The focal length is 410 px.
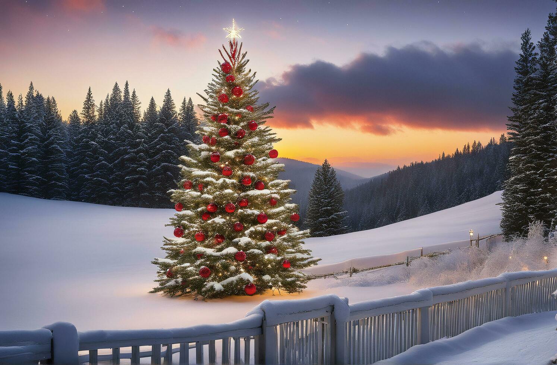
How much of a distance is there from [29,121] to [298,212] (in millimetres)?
39791

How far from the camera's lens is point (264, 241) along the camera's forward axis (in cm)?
1118

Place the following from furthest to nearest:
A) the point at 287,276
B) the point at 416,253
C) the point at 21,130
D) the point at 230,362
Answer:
the point at 21,130 > the point at 416,253 > the point at 287,276 > the point at 230,362

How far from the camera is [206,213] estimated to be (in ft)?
36.6

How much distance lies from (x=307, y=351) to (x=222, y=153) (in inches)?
304

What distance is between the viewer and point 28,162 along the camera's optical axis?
131 feet

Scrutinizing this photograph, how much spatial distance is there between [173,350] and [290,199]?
6.29 metres

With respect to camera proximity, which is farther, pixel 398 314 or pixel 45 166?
pixel 45 166

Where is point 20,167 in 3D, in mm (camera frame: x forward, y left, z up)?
(40312, 25322, 1481)

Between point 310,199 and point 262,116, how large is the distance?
3117 centimetres

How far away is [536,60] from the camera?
27.8 metres

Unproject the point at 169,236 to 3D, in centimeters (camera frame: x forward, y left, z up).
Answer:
(2597, 689, -343)

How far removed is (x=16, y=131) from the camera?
4094 centimetres

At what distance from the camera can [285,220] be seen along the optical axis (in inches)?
469

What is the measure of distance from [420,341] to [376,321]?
3.39 ft

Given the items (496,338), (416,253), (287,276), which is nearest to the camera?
(496,338)

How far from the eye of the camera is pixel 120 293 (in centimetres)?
1326

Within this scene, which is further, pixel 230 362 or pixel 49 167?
pixel 49 167

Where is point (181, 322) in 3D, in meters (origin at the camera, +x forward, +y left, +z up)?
(8.72, 2.07, -2.98)

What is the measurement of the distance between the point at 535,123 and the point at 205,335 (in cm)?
2981

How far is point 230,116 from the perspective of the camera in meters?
11.9

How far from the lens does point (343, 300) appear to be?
4828 millimetres

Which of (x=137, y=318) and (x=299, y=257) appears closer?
(x=137, y=318)
